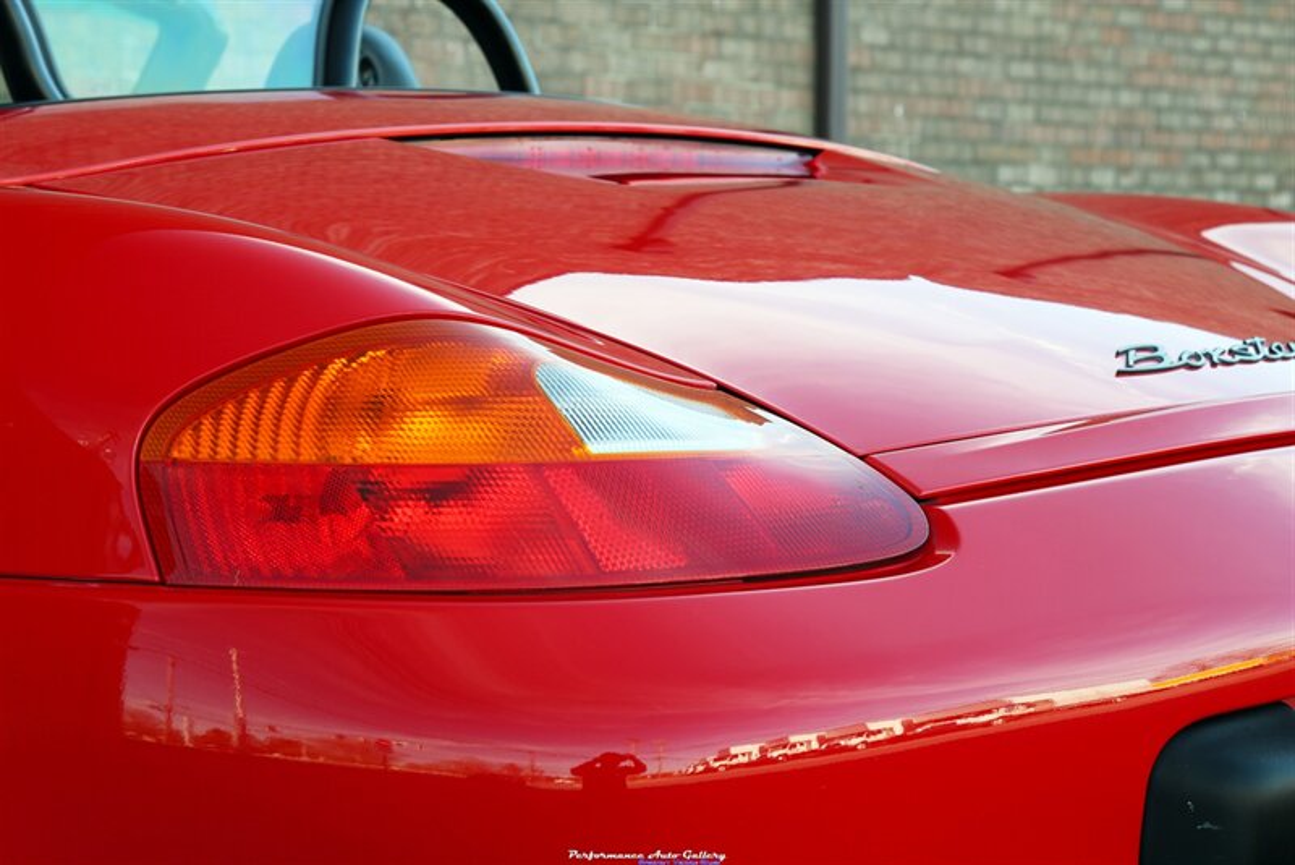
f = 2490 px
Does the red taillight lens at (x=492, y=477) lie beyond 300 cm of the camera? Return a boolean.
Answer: False
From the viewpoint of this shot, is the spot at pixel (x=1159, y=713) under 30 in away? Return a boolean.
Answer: False
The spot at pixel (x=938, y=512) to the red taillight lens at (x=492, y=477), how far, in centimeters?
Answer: About 25.8 cm, straight-line.
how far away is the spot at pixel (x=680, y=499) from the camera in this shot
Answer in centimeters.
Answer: Close to 139.0 cm.
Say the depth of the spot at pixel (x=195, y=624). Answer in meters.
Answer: Looks like 1.314 m.
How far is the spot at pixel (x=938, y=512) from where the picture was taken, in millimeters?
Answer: Around 1429 mm.
